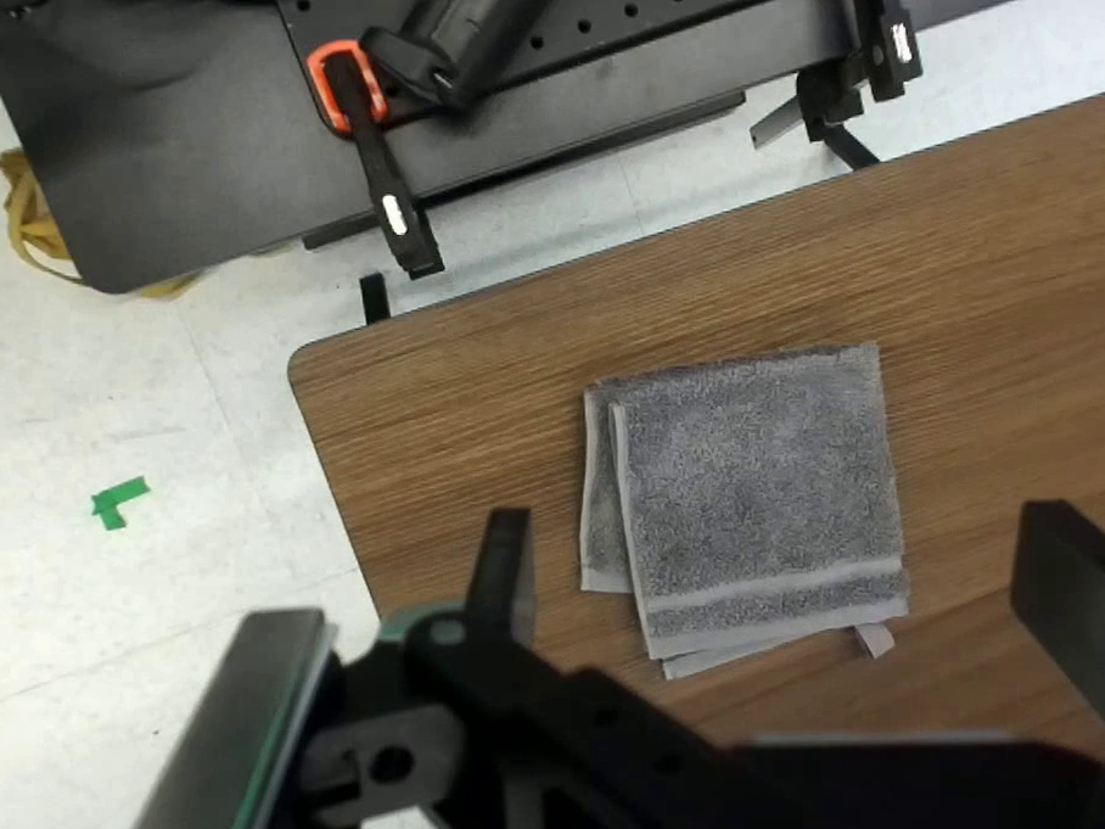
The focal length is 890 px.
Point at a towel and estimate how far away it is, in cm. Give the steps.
Pixel: (756, 500)
Opposite edges: (582, 536), (895, 491)
Apparent size = sqrt((895 - 582)^2 + (536 - 491)^2) = 316 px
Actual size: about 20.5 cm
Depth = focal length * actual size / apparent size = 890 * 20.5 / 316 = 57.7 cm
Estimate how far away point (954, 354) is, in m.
0.579
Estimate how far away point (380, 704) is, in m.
0.109
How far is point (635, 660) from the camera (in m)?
0.579
